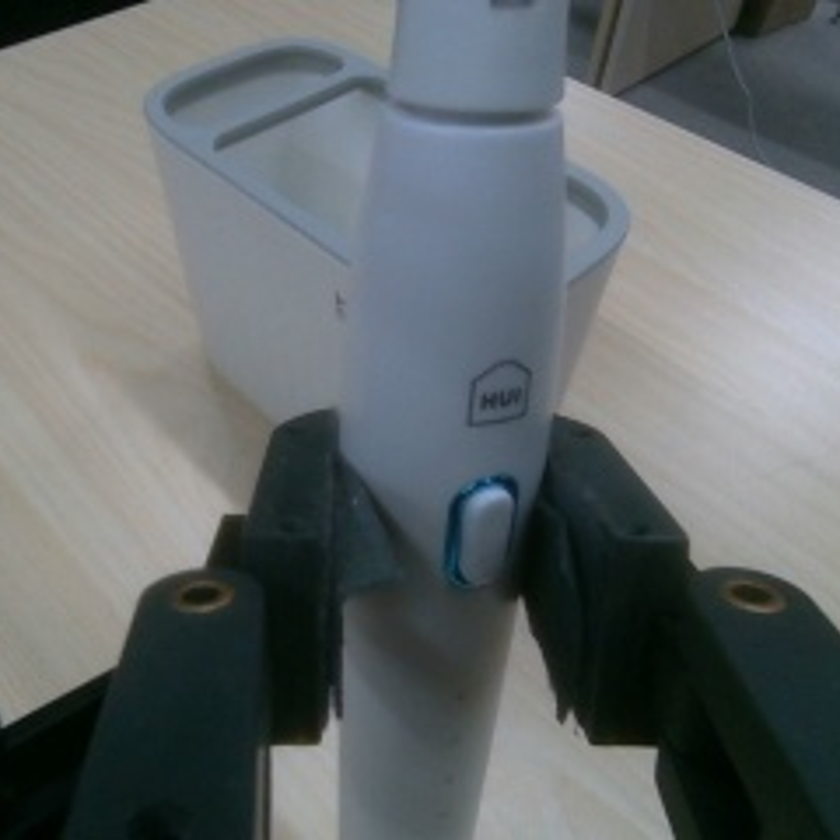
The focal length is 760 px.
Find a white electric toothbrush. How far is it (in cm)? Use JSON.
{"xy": [460, 292], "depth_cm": 7.7}
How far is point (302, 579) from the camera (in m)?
0.073
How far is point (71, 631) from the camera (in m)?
0.248
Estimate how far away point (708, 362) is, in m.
0.330
